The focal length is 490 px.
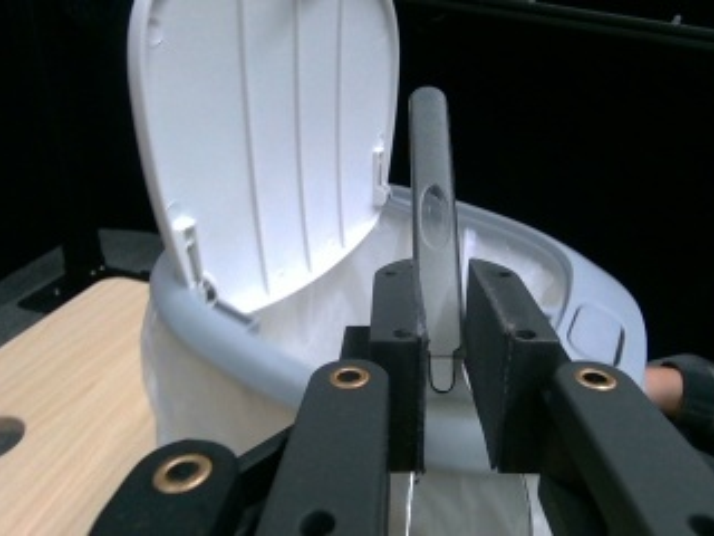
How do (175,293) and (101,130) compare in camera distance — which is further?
(101,130)

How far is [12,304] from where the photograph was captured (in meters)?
1.60

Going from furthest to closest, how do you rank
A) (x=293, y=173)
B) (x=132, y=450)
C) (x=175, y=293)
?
(x=132, y=450)
(x=293, y=173)
(x=175, y=293)

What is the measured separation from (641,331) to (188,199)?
0.633 ft

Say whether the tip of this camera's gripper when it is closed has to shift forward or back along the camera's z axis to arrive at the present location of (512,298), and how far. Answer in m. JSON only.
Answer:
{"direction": "back", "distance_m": 0.025}

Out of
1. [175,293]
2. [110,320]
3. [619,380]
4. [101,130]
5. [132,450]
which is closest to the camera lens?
[619,380]

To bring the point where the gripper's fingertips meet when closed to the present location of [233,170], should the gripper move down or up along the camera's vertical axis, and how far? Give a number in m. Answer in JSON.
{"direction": "up", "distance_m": 0.047}

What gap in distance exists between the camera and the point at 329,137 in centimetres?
25.0

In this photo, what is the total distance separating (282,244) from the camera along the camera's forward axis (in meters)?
0.24

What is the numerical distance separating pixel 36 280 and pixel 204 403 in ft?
6.03

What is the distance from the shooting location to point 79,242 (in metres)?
1.56

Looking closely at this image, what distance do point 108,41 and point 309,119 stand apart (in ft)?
4.74

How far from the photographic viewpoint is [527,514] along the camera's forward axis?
132 millimetres

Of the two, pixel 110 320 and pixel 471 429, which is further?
pixel 110 320

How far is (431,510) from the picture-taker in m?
0.14

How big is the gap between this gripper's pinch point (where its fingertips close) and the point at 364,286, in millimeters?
183

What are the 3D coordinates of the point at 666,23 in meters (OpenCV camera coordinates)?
(0.608, -0.482, 0.895)

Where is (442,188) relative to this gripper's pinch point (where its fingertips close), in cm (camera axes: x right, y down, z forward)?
(0.1, -2.6, 0.2)

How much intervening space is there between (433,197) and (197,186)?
0.348 feet

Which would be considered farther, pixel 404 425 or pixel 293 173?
pixel 293 173

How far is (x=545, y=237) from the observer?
265 mm

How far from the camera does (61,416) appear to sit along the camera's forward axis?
1.465 feet

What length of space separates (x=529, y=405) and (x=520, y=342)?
11mm

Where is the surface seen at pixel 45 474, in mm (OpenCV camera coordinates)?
(-240, 160, 396)

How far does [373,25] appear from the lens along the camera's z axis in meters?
0.26

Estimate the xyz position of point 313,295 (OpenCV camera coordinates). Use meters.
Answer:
(-0.023, 0.015, 0.273)

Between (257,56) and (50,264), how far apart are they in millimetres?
1923
